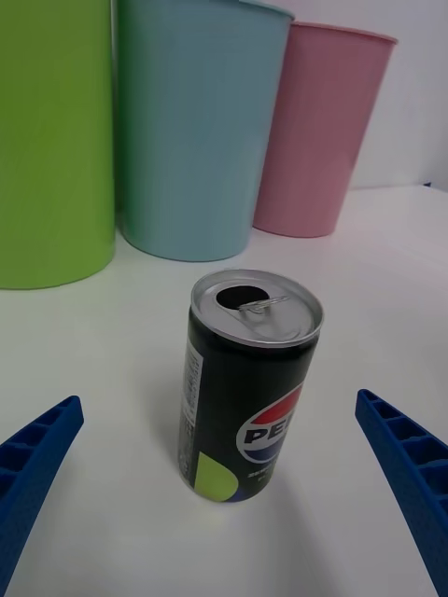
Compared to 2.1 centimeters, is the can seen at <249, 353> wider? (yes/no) yes
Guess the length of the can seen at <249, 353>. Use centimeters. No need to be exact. 11 centimeters
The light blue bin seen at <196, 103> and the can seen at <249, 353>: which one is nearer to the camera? the can
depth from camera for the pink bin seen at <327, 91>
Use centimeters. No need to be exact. 38 centimeters
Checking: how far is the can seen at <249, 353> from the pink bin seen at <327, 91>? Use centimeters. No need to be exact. 36 centimeters
